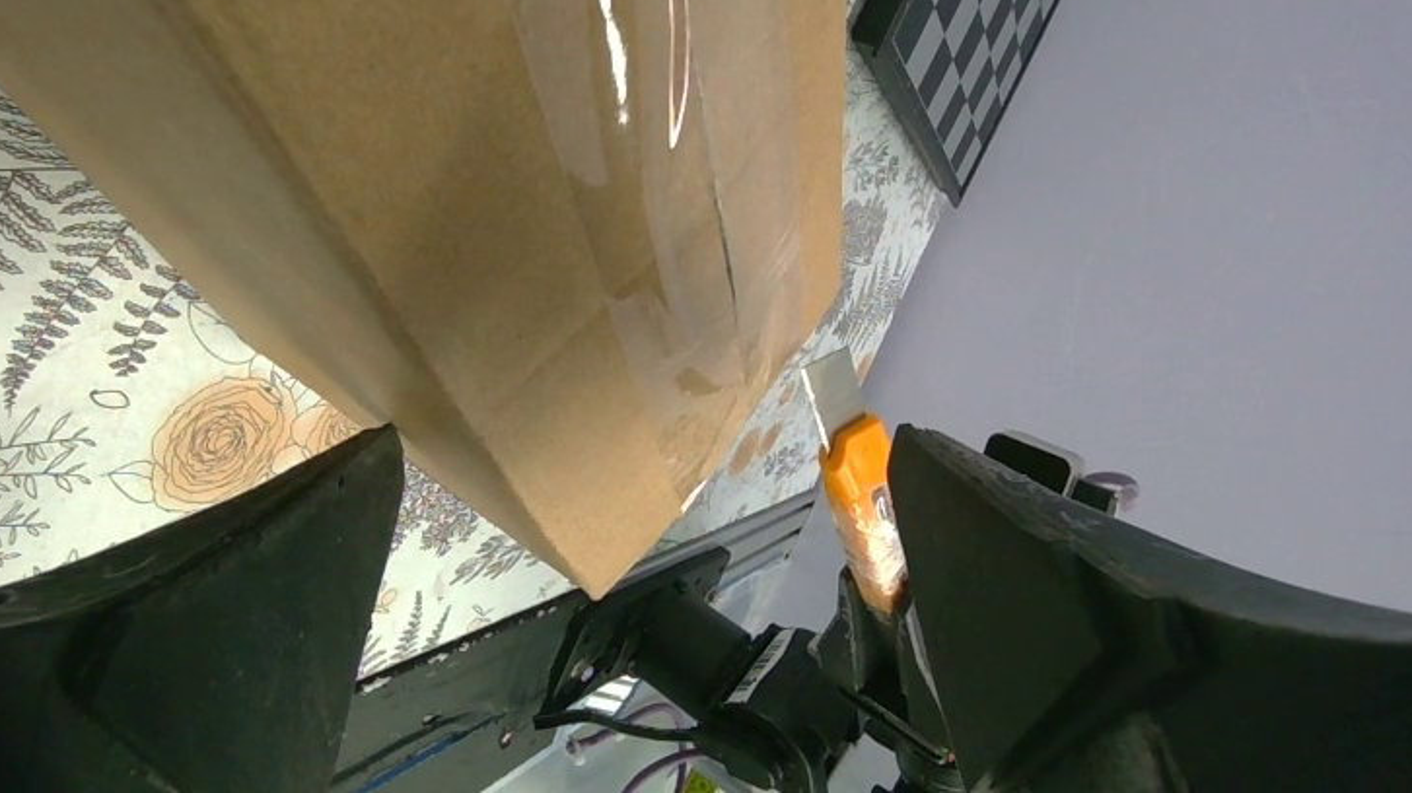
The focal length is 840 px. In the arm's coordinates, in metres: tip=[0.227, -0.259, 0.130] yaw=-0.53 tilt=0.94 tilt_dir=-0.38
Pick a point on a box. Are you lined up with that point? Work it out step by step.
Box: pixel (438, 92)
Spot straight below the gripper: (646, 437)
Offset right in the picture ≈ -0.028 m
Offset up in the picture ≈ 0.077 m
Picture right, in the arm's axes = (cos(yaw), sin(yaw)) = (cos(-0.53), sin(-0.53)) = (0.863, -0.506)
Picture up, in the arm's axes = (-sin(yaw), cos(yaw)) = (0.506, 0.863)
Move = offset right × picture right + offset up × picture up = -0.028 × (0.863, -0.506) + 0.077 × (0.506, 0.863) = (0.015, 0.081) m
Target = tip + move = (0.227, -0.259) + (0.015, 0.081) = (0.242, -0.178) m
Length of the move = √(0.015² + 0.081²) = 0.082 m
Lined up (within 0.02 m)? 0.082 ≥ 0.02, so no
